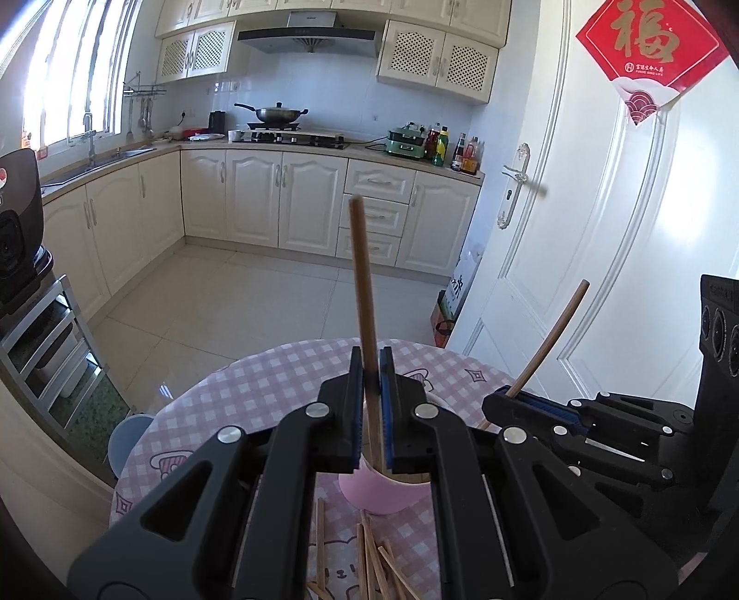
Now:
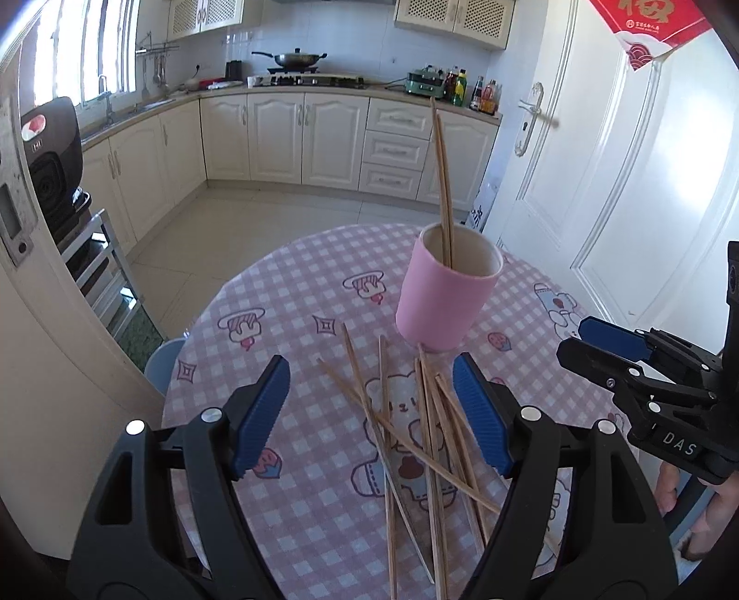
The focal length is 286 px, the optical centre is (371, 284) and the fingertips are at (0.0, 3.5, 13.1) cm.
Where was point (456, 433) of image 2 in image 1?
[398, 596]
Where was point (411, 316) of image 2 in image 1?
[356, 482]
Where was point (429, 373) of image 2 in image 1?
[371, 540]
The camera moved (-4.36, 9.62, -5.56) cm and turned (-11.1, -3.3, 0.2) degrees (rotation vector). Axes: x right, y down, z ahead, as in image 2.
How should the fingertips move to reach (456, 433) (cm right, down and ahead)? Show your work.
Same point in image 1: (398, 596)
Lens distortion: too large to triangulate
Estimated depth ≈ 22.4 cm
Right of the camera ≈ 7.6 cm
Down from the camera ≈ 13.4 cm
Offset = (right, down, depth) − fingertips = (7.6, 13.4, 22.4) − (0.0, 3.5, 13.1) = (7.6, 9.9, 9.3) cm
Between the fingers? no
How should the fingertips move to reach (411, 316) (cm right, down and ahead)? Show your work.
Same point in image 1: (356, 482)
Lens distortion: too large to triangulate
Estimated depth ≈ 27.3 cm
Right of the camera = (x − centre x) × depth ÷ focal length = (411 − 371) × 27.3 ÷ 286 = 3.8 cm
Down from the camera = (y − centre y) × depth ÷ focal length = (316 − 284) × 27.3 ÷ 286 = 3.1 cm
Offset = (right, down, depth) − fingertips = (3.8, 3.1, 27.3) − (0.0, 3.5, 13.1) = (3.8, -0.4, 14.2) cm
Between the fingers? no
